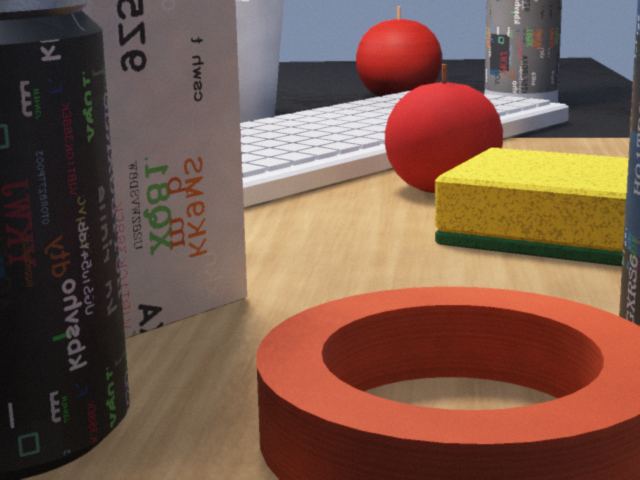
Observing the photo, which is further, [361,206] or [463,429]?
[361,206]

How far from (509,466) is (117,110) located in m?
0.18

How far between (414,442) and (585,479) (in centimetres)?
4.1

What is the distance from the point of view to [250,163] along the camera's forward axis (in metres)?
0.58

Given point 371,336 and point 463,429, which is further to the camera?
point 371,336

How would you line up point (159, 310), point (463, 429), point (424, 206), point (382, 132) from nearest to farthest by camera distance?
1. point (463, 429)
2. point (159, 310)
3. point (424, 206)
4. point (382, 132)

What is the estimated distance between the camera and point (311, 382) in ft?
0.90

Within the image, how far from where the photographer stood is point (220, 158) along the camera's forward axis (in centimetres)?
39.1

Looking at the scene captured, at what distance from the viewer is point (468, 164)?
1.626 feet

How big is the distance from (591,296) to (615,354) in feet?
0.40

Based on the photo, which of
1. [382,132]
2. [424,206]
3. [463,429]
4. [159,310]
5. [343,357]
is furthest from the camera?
[382,132]

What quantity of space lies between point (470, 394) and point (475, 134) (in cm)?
24.2

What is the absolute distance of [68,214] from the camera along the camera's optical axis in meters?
0.27

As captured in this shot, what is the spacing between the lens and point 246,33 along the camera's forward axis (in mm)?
755

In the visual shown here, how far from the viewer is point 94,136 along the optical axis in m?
0.27

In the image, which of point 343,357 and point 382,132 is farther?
point 382,132

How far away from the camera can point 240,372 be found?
34.4 cm

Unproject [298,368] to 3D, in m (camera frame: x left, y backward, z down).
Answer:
(0.006, -0.285, 0.034)

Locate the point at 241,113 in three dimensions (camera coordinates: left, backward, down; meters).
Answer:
(0.056, -0.776, -0.091)

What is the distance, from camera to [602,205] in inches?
17.33

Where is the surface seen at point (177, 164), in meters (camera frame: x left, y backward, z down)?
(0.050, -0.377, -0.026)

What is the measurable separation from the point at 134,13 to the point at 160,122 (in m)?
0.04

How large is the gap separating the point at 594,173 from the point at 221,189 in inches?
6.88
